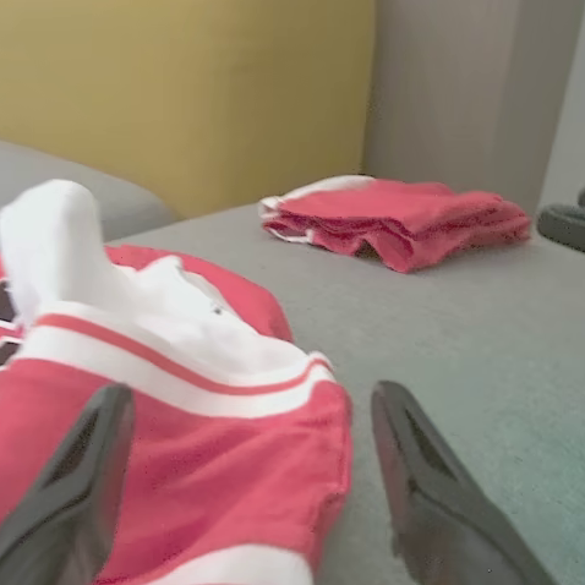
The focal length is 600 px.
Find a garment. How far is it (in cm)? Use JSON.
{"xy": [409, 222], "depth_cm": 41.0}
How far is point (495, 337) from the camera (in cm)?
34.6
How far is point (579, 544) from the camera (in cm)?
21.9
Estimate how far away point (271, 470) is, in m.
0.138
